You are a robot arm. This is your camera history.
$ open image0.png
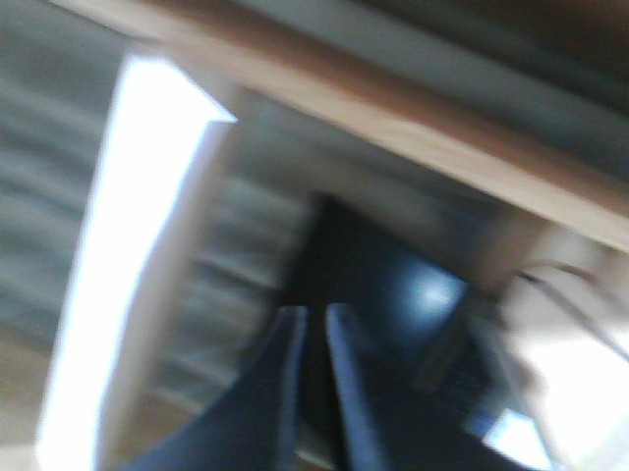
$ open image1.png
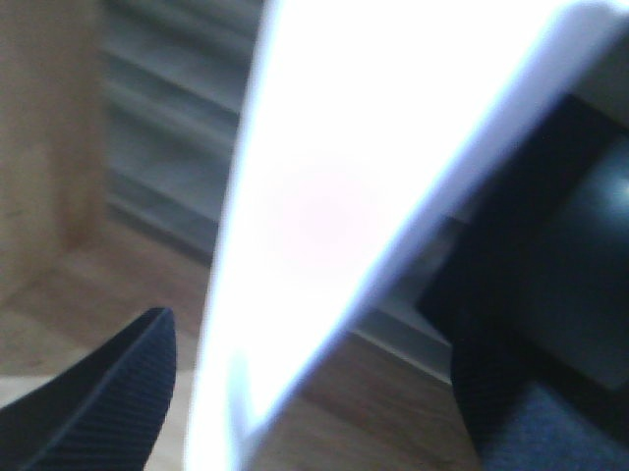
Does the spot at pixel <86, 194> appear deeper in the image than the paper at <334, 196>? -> yes
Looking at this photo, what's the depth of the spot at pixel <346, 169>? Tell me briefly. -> 0.093 meters, roughly.
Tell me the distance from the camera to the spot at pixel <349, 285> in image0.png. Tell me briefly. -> Around 0.579 meters.
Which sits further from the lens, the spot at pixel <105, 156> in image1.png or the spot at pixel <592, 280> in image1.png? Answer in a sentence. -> It would be the spot at pixel <105, 156> in image1.png.
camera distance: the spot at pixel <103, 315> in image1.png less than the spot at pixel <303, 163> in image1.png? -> no
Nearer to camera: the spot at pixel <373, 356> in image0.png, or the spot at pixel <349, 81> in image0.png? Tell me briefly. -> Closer: the spot at pixel <373, 356> in image0.png
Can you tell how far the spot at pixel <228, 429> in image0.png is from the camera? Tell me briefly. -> Looks like 0.068 meters.
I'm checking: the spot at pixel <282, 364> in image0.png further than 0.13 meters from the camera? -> no
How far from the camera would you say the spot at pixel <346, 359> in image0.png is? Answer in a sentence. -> The spot at pixel <346, 359> in image0.png sits about 0.089 meters away.
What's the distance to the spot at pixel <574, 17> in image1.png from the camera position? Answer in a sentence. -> It's roughly 0.078 meters from the lens.
